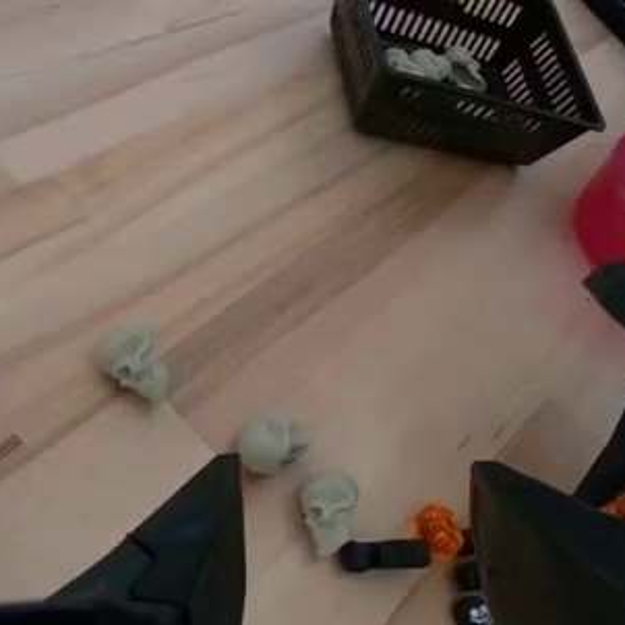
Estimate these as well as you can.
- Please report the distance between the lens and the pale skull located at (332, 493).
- 26.1 cm.
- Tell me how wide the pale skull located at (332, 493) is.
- 2.2 cm.
